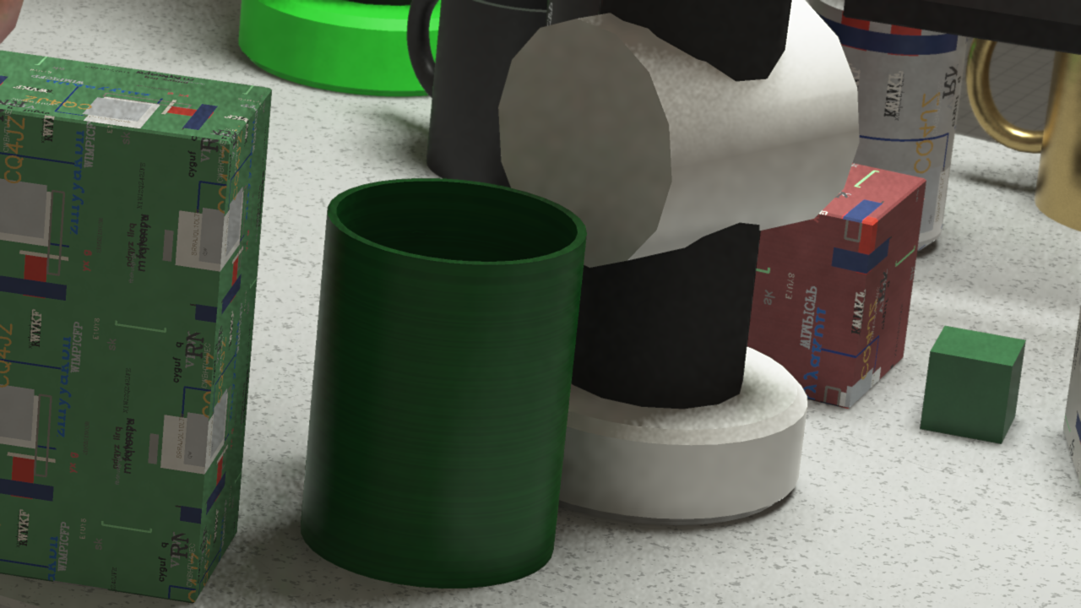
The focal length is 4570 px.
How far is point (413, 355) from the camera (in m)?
1.46
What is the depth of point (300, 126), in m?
1.93
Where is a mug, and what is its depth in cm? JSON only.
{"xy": [442, 382], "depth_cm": 145.6}
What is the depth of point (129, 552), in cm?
144.8
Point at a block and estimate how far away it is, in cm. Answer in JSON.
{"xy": [972, 384], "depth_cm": 164.9}
